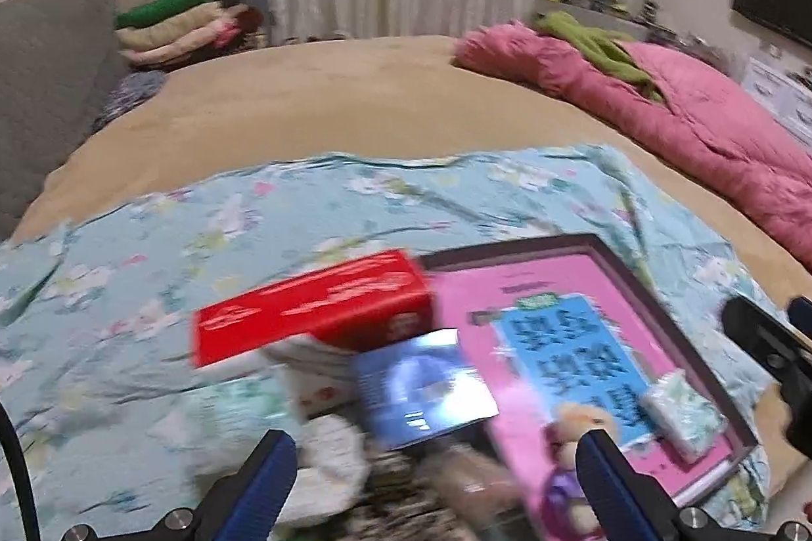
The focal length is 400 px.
> If the camera image were flipped horizontally, on which side of the blue card at column 420, row 387 would the pack appear, left or right?
left
> Camera's view: is leftward or rightward the way to push the book so it ends up touching the blue card at column 420, row 387?
leftward
> Does the book come after or before the image centre in a right-to-left scan?
before
